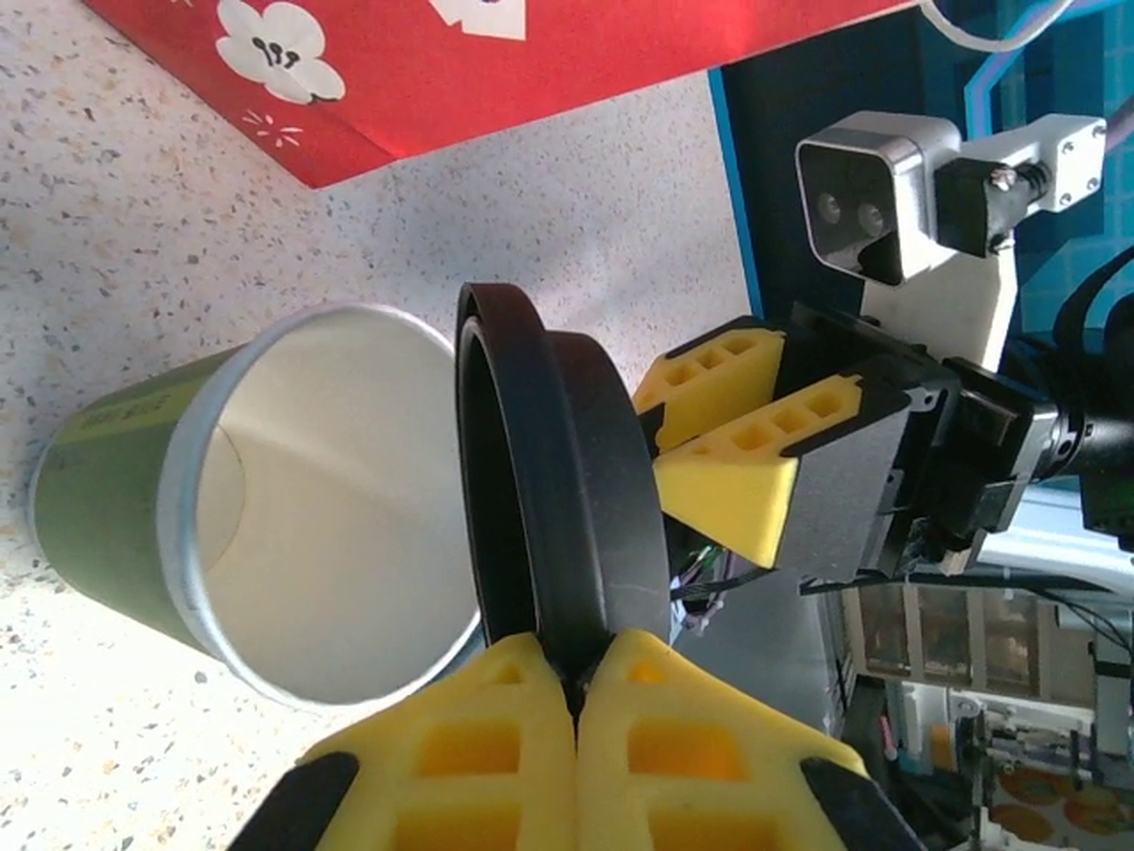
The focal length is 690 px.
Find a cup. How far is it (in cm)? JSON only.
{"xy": [257, 504], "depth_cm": 23.2}
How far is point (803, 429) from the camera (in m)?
0.186
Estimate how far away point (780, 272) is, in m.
0.734
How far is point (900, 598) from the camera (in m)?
0.944
